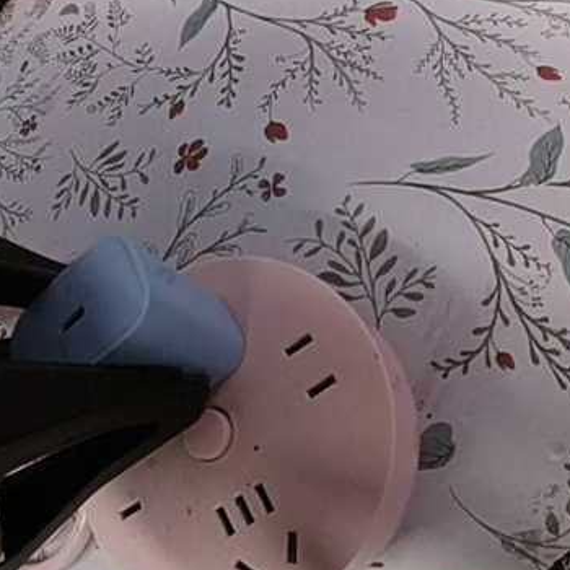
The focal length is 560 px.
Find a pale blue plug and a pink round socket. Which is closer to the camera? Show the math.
Pale blue plug: pixel (116, 306), depth: about 11.0 cm
Pink round socket: pixel (246, 531), depth: about 13.1 cm
Comparison: 11.0 < 13.1
Closer to the camera: pale blue plug
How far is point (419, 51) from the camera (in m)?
0.207
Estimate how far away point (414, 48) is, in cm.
20.8
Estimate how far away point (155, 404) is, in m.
0.116
